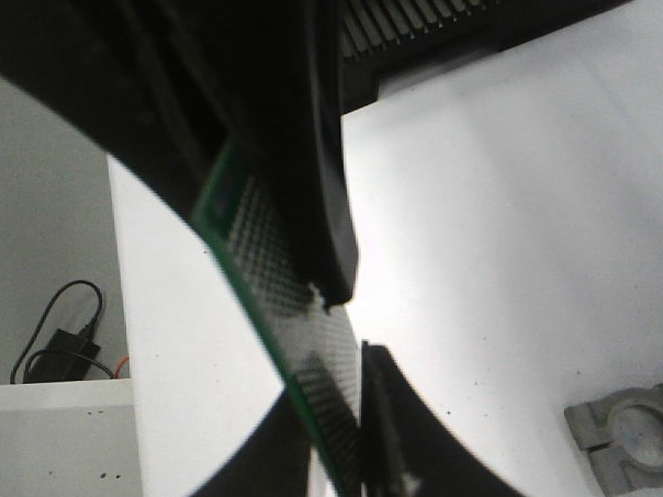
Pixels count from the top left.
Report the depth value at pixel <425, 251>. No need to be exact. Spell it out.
Thirty-one centimetres
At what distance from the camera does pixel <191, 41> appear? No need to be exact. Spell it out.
Seven centimetres
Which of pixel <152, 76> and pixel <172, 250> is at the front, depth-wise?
Pixel <152, 76>
